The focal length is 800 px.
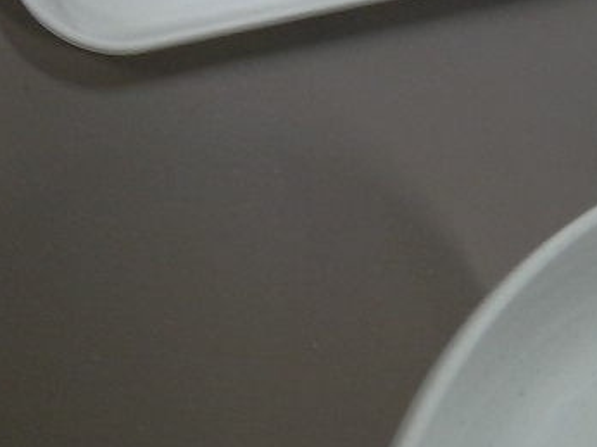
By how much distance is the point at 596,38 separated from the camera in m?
0.34

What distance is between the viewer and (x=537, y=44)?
0.33 metres

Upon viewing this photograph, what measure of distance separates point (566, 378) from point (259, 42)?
0.17 metres

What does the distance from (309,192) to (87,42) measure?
9.0cm

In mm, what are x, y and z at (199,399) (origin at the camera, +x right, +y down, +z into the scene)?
(-32, 58, 261)

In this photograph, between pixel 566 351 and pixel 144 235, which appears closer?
pixel 566 351

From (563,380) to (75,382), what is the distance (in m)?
0.15

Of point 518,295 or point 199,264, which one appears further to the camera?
point 199,264

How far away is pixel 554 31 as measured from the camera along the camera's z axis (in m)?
0.34

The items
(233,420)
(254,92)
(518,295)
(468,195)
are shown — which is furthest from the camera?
(468,195)

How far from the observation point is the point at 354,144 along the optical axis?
0.30 meters

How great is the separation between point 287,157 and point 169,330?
7.4cm

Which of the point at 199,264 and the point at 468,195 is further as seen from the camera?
the point at 468,195

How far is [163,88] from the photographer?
27.6 cm

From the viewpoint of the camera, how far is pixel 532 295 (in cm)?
16.9

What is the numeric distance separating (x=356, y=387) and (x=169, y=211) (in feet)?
0.29

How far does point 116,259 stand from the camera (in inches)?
10.25

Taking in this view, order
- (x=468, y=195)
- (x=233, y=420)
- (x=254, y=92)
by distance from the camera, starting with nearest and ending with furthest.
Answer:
(x=233, y=420) < (x=254, y=92) < (x=468, y=195)

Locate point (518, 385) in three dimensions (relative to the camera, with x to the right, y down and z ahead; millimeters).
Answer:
(48, 35, 174)

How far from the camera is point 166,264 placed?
26.5 cm

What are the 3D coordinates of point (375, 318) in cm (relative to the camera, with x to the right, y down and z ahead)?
(2.7, 3.4, 28.6)

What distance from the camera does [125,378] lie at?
10.02 inches

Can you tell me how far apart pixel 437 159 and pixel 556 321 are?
0.455 feet
